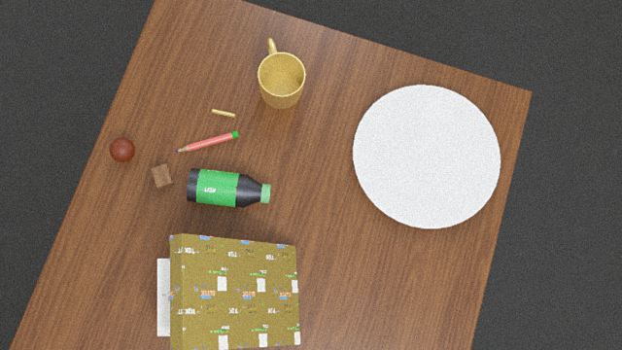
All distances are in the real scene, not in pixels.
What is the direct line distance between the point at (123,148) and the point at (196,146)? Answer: 11 centimeters.
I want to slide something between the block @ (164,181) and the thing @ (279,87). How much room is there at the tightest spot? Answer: 19 centimeters.
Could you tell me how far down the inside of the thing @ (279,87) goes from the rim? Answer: 7 centimeters.
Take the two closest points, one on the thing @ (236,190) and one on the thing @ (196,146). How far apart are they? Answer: 4 centimeters.
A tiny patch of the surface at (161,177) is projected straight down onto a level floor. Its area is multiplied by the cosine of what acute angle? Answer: 0 deg.
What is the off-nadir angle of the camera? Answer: 14 deg.
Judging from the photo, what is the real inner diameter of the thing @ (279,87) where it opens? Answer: 7 centimeters.
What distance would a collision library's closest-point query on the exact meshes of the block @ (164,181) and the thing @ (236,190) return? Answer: 3 centimeters.
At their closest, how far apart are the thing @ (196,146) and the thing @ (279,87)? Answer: 7 centimeters.
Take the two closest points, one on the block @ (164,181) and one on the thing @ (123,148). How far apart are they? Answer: 3 centimeters.
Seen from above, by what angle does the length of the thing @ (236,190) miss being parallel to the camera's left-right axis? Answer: 6 deg.
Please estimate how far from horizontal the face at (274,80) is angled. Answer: 1 deg.
